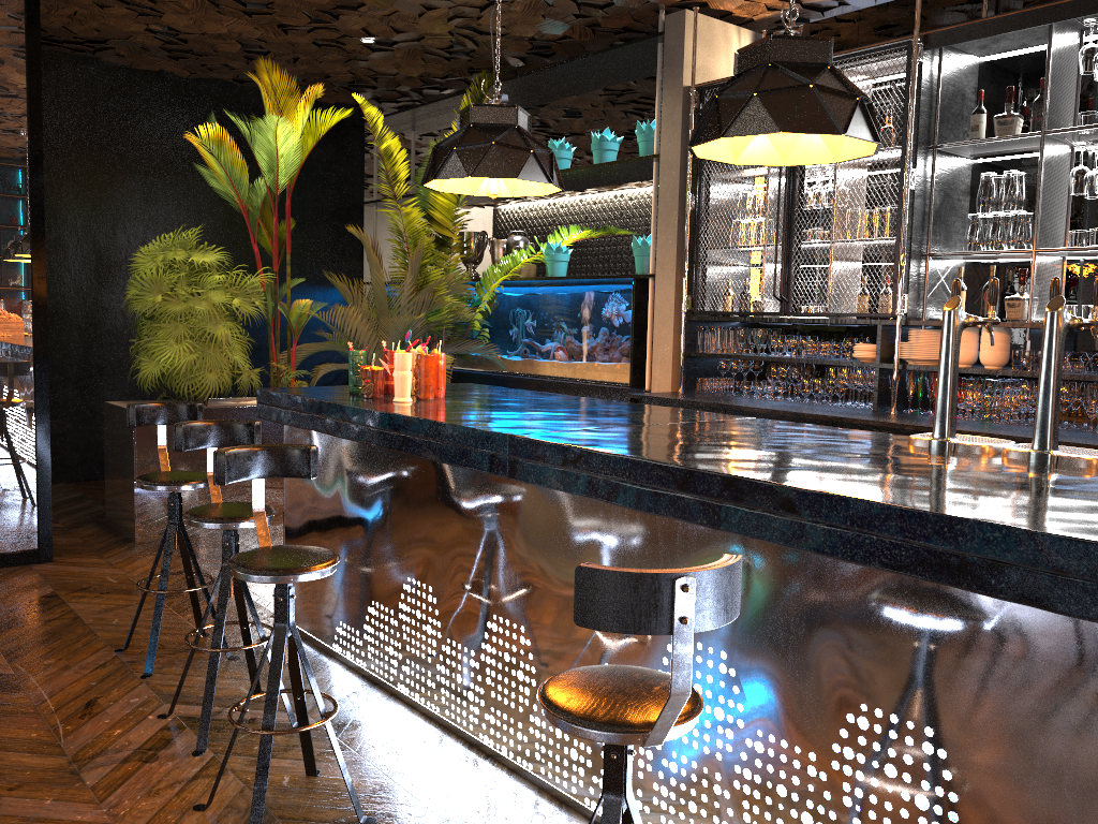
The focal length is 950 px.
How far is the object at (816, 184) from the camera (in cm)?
578.0
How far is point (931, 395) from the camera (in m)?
5.18
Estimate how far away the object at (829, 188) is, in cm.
571.0
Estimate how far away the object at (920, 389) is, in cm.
545.2
